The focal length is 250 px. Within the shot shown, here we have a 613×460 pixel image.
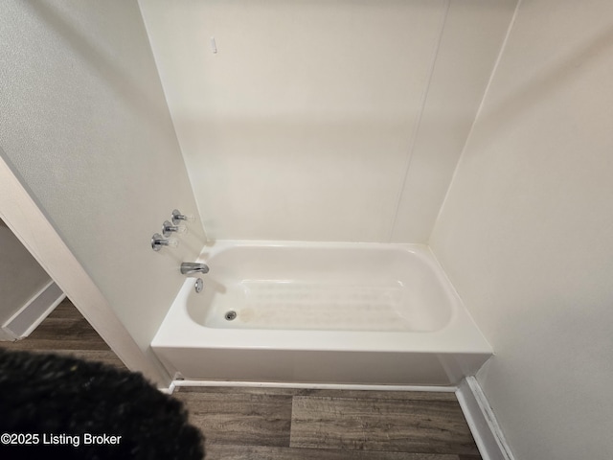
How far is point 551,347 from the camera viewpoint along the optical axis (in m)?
0.66

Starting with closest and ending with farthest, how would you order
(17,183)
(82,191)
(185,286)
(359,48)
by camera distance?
(17,183) → (82,191) → (359,48) → (185,286)

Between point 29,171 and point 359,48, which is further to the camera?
point 359,48

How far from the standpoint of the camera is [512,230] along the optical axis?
0.80 meters

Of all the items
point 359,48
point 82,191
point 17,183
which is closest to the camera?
point 17,183

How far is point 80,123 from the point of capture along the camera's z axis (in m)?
0.62

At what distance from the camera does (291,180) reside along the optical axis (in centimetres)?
121

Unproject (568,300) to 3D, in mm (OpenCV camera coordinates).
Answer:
(655, 176, 618)

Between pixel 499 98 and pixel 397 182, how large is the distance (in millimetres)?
465

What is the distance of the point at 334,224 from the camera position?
52.8 inches

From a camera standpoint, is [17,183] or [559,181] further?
[559,181]

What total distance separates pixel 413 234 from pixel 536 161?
684 mm

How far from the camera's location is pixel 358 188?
122 centimetres

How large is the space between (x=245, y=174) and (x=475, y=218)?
102 cm

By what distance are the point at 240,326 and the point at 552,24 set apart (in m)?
1.56

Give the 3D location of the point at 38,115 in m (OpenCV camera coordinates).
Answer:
(-0.57, -0.24, 0.52)

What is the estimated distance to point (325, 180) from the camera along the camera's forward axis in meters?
1.20

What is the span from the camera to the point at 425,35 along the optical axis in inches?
33.9

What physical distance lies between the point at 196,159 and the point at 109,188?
501mm

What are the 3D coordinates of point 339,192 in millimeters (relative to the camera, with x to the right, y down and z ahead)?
(165, -189, 1236)

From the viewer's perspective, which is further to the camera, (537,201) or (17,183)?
(537,201)

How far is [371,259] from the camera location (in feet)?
4.62

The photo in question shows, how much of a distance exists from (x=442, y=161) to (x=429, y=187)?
5.2 inches
